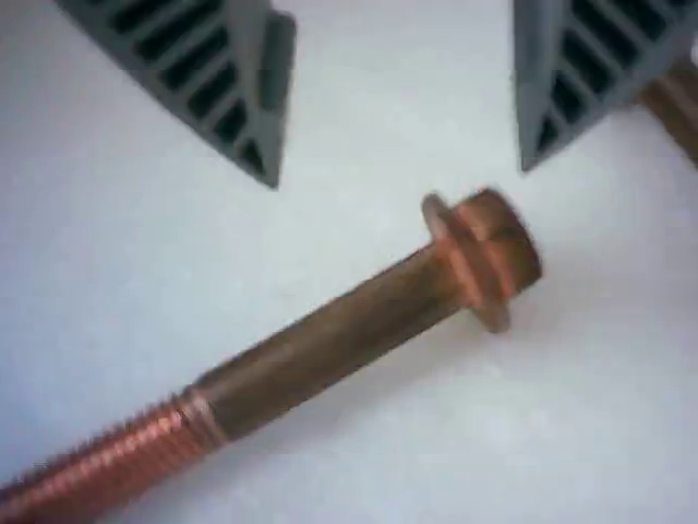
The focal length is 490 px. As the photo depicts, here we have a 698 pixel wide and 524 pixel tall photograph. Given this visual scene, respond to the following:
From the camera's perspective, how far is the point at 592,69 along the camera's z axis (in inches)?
2.64

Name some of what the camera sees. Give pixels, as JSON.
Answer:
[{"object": "bolt", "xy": [359, 329]}]
